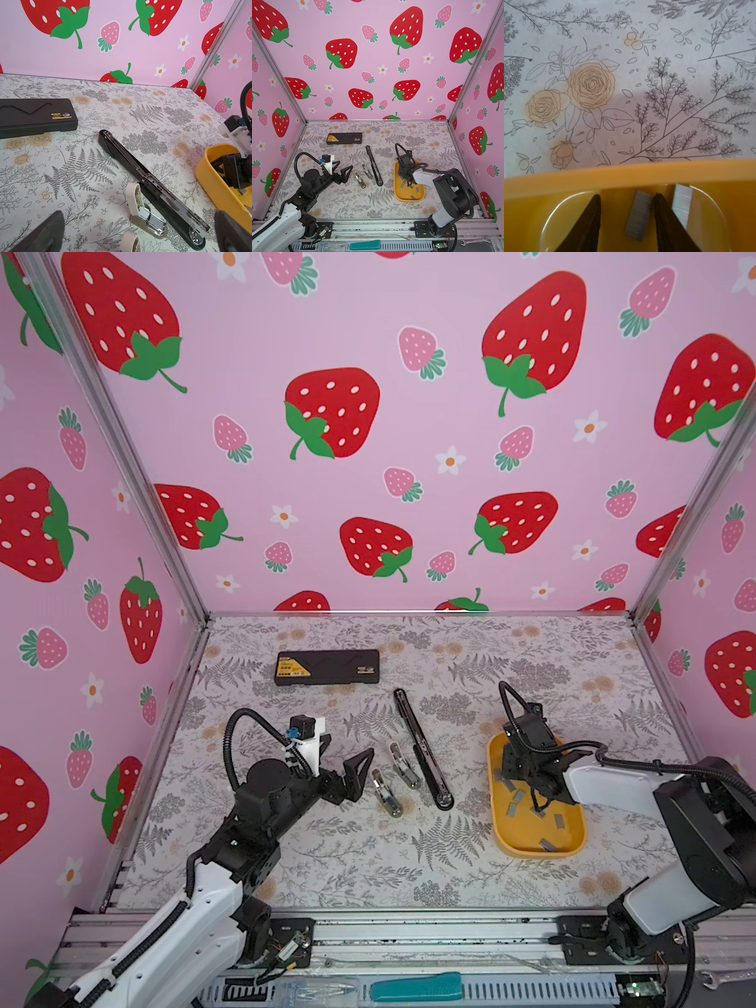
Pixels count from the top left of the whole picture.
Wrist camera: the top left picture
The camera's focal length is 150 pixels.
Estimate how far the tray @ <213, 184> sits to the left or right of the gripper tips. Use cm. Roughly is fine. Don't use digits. right: sixteen centimetres
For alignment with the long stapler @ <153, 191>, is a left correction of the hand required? no
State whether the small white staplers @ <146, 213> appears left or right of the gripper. right
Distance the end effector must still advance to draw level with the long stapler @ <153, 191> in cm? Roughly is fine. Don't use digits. sixteen centimetres
